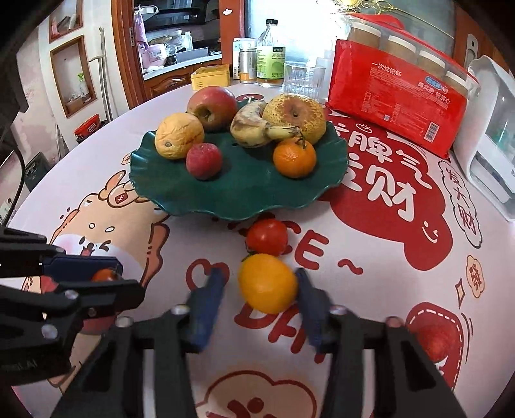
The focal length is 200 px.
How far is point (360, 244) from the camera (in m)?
0.143
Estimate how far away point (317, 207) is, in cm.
16.7
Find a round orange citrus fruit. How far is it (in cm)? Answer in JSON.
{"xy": [267, 282], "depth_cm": 9.8}
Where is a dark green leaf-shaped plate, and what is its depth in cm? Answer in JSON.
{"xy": [249, 186], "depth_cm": 17.2}
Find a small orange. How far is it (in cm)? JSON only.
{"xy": [294, 156], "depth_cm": 16.0}
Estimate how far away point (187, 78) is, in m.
1.131
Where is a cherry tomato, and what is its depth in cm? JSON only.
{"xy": [267, 237], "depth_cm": 12.2}
